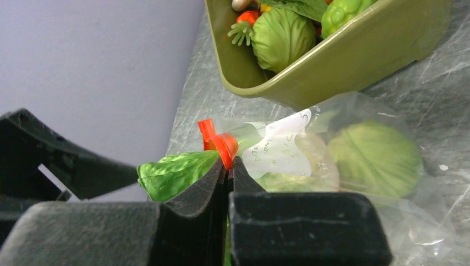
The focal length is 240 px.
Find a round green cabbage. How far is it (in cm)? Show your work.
Position in the image: (282, 38)
Opposite edges: (255, 54), (306, 17)
Apparent span = sqrt((306 - 255)^2 + (54 - 17)^2) = 63 px
Actual span: about 8.9 cm
Distance = focal length * actual span / apparent span = 240 * 8.9 / 63 = 33.9 cm
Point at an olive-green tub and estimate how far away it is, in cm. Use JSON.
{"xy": [392, 35], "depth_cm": 24.0}
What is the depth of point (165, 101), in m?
0.711
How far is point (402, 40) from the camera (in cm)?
25.2
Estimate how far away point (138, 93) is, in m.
0.657
